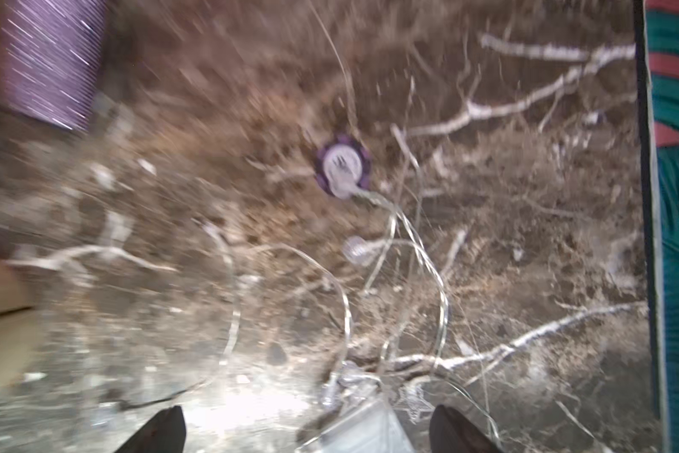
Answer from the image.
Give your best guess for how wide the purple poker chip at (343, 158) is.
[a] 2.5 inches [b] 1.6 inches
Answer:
b
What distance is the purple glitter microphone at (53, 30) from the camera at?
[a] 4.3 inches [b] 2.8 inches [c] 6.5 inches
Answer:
c
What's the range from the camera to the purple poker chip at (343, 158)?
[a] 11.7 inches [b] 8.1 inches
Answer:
b
